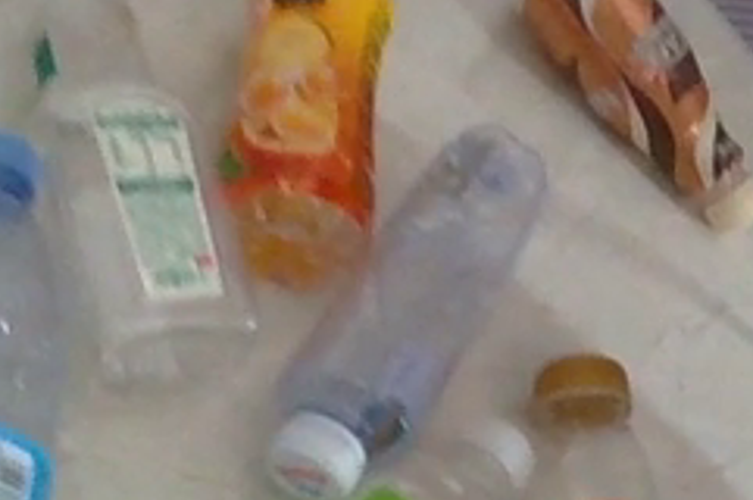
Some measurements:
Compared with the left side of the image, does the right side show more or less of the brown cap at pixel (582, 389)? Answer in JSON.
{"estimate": "more"}

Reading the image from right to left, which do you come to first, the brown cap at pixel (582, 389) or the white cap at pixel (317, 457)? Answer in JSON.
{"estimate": "the brown cap"}

